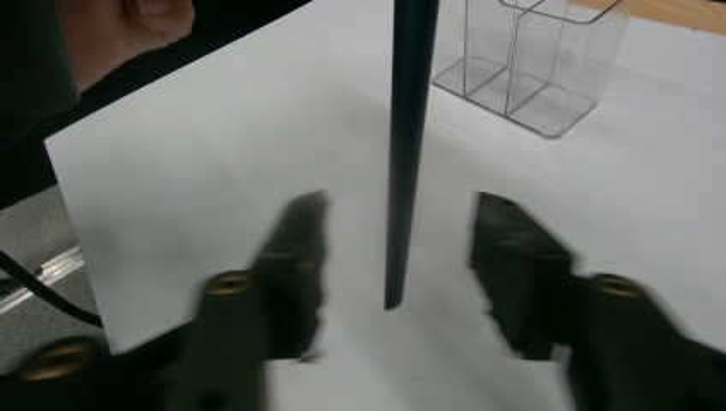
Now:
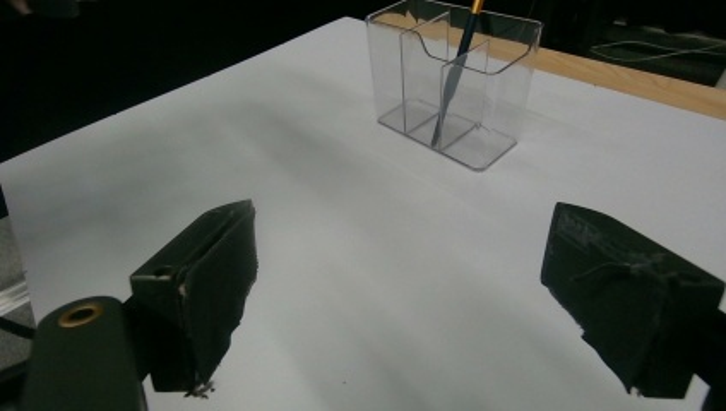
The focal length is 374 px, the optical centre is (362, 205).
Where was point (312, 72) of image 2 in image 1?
[355, 29]
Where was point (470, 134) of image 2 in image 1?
[540, 95]
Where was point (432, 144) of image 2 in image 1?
[497, 108]
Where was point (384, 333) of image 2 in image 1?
[452, 322]
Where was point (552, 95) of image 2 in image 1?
[637, 44]
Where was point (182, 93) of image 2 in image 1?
[220, 58]
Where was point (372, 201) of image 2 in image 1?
[430, 174]
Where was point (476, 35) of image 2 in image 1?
out of view
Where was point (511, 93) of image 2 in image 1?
[599, 46]
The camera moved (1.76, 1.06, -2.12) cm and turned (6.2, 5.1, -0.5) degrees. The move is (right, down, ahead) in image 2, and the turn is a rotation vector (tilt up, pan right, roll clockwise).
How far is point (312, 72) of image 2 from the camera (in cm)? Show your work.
Match in image 1: (355, 29)
Lens distortion: small
Corrected for the turn = (355, 29) rotated by (-6.2, -5.1, 0.5) degrees = (324, 75)
Shift in x = 324 - 312 = 12 px
Pixels from centre = 324 - 362 = -38 px
Depth = (focal length * move right - pixels from centre * move ahead) / shift = (374 * 1.76 - (-38) * (-2.12)) / 12 = (658.24 - 80.56) / 12 = 577.68 / 12 = 48.1 cm
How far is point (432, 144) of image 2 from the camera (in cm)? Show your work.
Match in image 1: (497, 108)
Lens distortion: small
Corrected for the turn = (497, 108) rotated by (-6.2, -5.1, 0.5) degrees = (459, 153)
Shift in x = 459 - 432 = 27 px
Pixels from centre = 459 - 362 = 97 px
Depth = (focal length * move right - pixels from centre * move ahead) / shift = (374 * 1.76 - 97 * (-2.12)) / 27 = (658.24 - (-205.64)) / 27 = 863.88 / 27 = 32.0 cm
